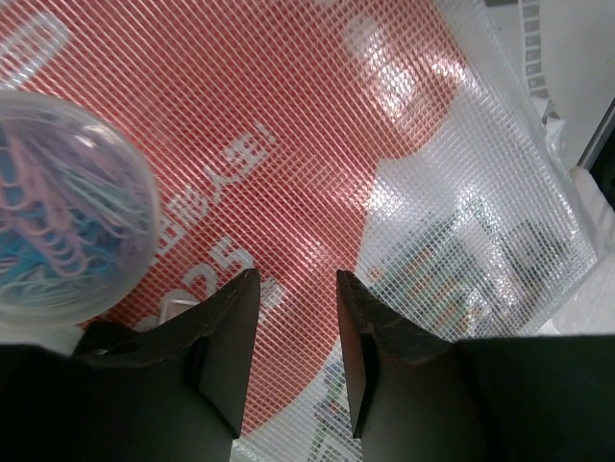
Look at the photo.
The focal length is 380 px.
Input: Which is the more distant of the spot at pixel <119, 339> and the spot at pixel <321, 154>?
Output: spot at pixel <321, 154>
Input: The spot at pixel <589, 142> or the spot at pixel <525, 197>: which one is farther away from the camera?
Output: spot at pixel <589, 142>
Input: please estimate depth for the spot at pixel <107, 36>
Report lengths in cm. Digits only.
Output: 13.6
Input: Report the depth value at the spot at pixel <592, 65>. Report lengths in cm. Digits only.
Output: 26.2
Input: Estimate the real-world distance between the spot at pixel <478, 193> and the spot at pixel <321, 154>. Report lengths in cm. Digits only.
Output: 9.2
Input: What depth would a depth sensor at the camera report for the spot at pixel <478, 193> (cm)? Digits only.
Output: 20.2
